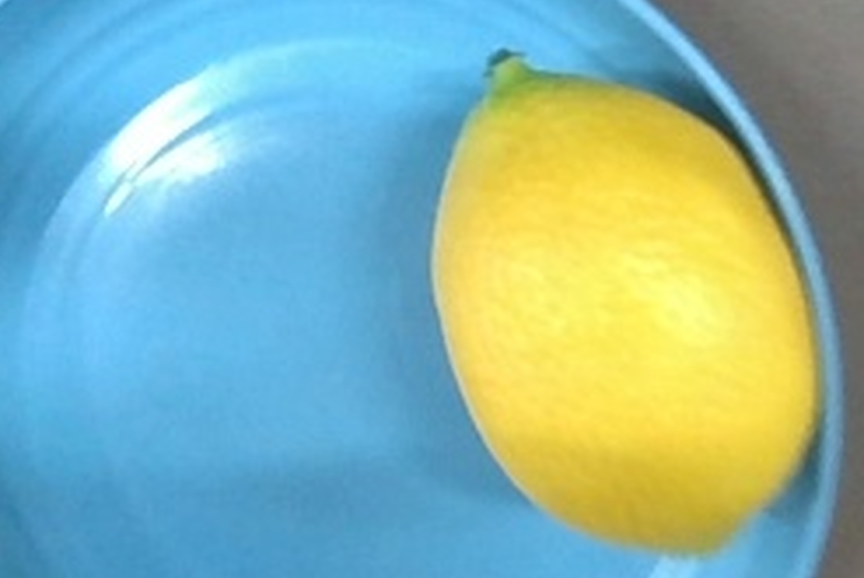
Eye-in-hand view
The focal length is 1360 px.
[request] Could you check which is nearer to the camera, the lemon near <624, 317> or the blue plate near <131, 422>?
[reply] lemon
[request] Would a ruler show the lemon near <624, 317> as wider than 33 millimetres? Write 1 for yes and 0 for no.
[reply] 1
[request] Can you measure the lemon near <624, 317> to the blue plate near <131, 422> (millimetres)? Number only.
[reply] 115
